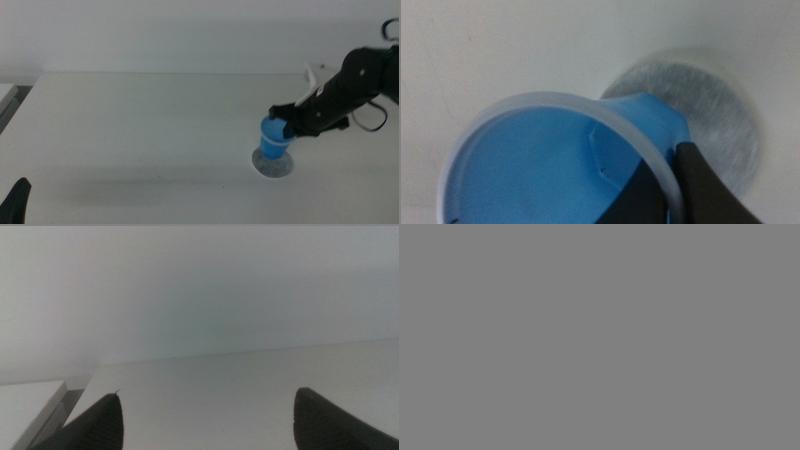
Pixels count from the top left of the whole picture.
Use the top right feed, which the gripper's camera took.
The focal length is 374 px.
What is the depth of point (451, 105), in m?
0.232
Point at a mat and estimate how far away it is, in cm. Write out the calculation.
Pixel: (716, 107)
Opposite edges: (634, 67), (758, 158)
Span in the image = sqrt((758 - 634)**2 + (158 - 67)**2) = 154 px
True span ~ 7.9 cm
Distance = focal length * true span / span in the image = 374 * 7.9 / 154 = 19.2 cm
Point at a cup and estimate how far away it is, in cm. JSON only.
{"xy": [551, 166], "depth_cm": 17.3}
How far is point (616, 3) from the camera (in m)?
0.208
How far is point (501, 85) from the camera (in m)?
0.224
